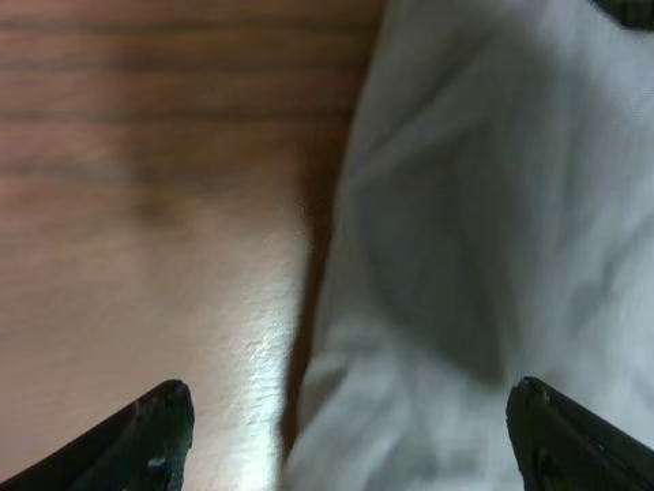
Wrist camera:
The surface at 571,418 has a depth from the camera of 0.071 m.
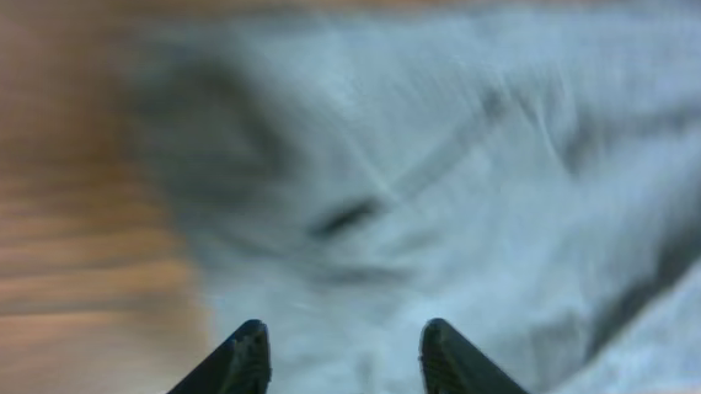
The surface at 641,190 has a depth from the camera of 0.292 m.
